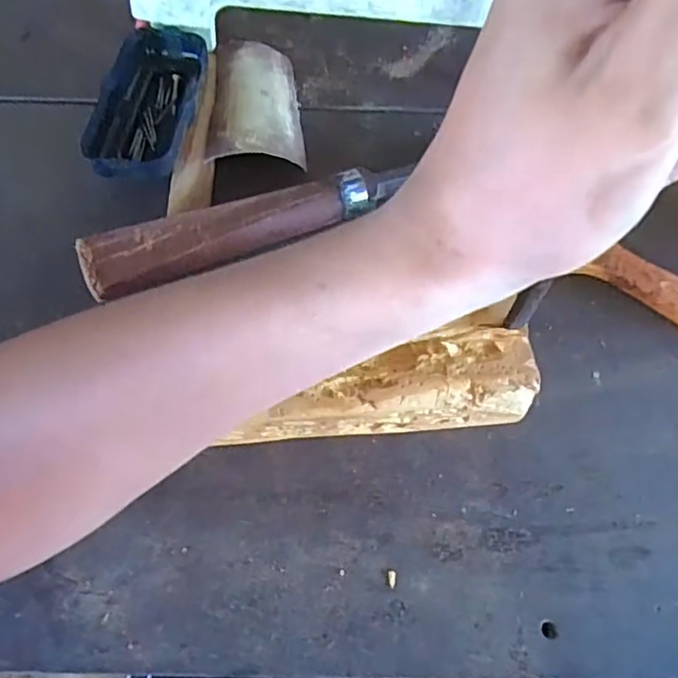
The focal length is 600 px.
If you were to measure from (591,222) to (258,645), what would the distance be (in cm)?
21.8

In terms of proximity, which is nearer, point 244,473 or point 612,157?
point 612,157

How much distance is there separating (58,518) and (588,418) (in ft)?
0.80

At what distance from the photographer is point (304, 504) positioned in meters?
0.28

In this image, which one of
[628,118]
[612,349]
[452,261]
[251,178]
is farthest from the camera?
[251,178]

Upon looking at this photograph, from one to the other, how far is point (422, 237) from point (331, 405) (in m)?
0.12

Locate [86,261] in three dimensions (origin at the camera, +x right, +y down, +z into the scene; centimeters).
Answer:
(-12.9, -4.0, 30.7)

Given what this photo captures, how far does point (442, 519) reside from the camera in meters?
0.28

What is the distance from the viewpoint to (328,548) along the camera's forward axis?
0.27 meters

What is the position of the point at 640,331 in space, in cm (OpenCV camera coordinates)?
(16.2, -0.4, 32.3)

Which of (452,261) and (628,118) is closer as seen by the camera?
(628,118)

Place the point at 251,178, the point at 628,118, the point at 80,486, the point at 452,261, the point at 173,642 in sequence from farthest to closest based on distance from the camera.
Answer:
1. the point at 251,178
2. the point at 173,642
3. the point at 80,486
4. the point at 452,261
5. the point at 628,118

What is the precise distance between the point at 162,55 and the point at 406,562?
0.34m

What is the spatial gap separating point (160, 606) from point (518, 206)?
225mm

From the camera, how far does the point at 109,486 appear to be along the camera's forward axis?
8.19 inches

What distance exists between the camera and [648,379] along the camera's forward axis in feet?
1.02

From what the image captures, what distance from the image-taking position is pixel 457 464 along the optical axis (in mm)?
292

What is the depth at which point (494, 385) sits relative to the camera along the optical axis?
26.8cm

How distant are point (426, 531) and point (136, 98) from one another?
306 mm

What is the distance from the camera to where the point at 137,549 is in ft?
0.89

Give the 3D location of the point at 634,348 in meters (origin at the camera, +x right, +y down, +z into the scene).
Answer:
(0.157, 0.005, 0.319)

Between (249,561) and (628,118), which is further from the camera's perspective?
(249,561)

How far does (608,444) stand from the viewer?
29.8cm
